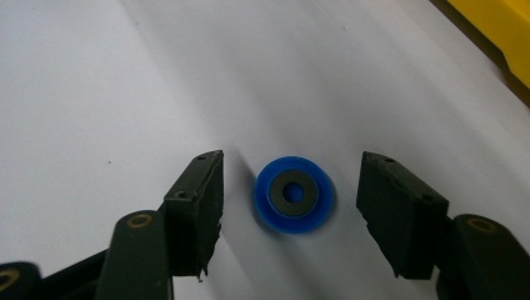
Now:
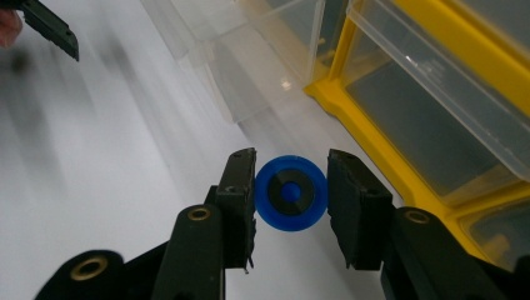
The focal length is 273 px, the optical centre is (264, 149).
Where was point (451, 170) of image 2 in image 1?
out of view
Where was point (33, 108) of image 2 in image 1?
out of view
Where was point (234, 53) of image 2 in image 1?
out of view
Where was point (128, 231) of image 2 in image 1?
[76, 113]
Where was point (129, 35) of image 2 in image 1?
out of view
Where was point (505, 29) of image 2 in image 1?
out of view
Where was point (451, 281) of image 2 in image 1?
on the gripper
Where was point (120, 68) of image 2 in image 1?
out of view
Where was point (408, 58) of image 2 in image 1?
out of view
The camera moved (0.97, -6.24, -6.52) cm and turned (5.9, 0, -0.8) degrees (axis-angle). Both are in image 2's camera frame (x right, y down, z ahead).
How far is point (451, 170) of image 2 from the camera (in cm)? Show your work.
In image 1: out of view, so can't triangulate
Depth ≈ 15.2 cm
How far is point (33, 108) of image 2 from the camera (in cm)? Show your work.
In image 1: out of view, so can't triangulate
Depth ≈ 23.4 cm
